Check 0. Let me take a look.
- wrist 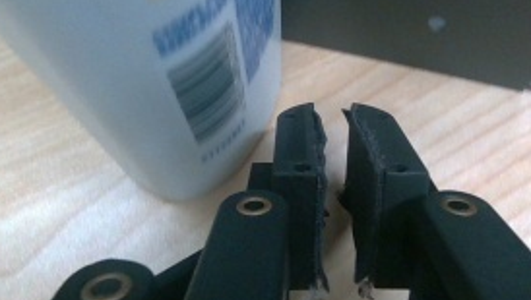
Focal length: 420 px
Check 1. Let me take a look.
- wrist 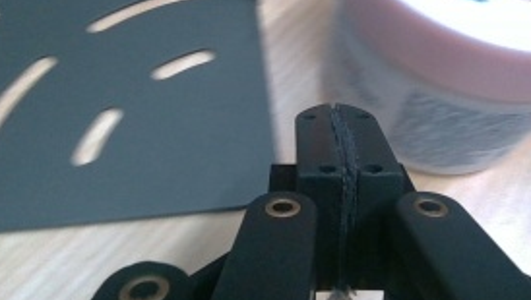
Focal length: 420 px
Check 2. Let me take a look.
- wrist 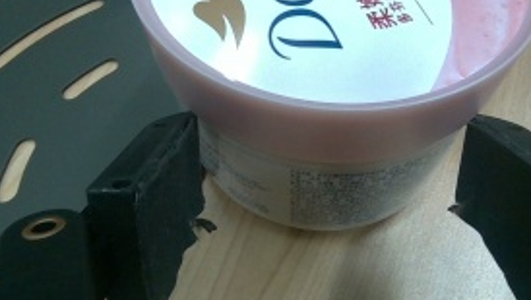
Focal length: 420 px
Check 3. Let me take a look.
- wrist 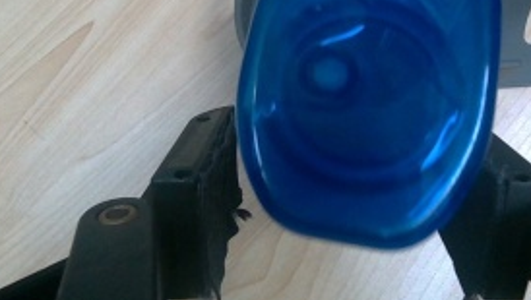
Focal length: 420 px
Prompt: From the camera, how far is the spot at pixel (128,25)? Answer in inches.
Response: 9.0

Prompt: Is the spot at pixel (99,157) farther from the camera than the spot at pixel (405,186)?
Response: yes

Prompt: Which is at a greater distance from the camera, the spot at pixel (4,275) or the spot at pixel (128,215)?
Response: spot at pixel (4,275)

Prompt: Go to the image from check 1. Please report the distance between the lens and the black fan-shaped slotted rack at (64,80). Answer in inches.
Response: 6.8

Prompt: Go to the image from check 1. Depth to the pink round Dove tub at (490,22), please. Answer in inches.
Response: 3.9

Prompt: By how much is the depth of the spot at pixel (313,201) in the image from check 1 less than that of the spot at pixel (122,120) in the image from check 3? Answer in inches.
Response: 6.0

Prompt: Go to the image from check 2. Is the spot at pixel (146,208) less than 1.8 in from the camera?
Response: no

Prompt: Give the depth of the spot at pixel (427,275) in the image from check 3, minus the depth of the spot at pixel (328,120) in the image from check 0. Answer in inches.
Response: 3.2

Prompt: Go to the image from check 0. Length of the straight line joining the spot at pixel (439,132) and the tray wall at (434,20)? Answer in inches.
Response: 1.2

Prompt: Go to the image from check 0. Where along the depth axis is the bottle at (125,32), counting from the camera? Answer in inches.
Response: 2.2

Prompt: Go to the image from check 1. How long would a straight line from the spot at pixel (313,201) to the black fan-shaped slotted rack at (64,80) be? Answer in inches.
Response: 5.5

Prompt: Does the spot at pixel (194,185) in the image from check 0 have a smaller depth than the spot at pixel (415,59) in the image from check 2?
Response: no

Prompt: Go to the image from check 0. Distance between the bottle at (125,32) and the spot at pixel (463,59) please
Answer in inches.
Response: 3.8

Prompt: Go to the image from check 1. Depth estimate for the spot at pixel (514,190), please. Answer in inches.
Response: 6.1

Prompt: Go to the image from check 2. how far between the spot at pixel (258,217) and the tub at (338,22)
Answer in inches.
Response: 3.3

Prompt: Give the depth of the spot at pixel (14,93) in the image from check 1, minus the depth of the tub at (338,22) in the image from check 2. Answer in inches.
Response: 3.7

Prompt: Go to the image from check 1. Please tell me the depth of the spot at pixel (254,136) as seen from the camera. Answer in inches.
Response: 6.4

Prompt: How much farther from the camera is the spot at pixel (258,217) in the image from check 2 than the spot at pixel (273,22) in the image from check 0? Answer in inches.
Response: 2.0

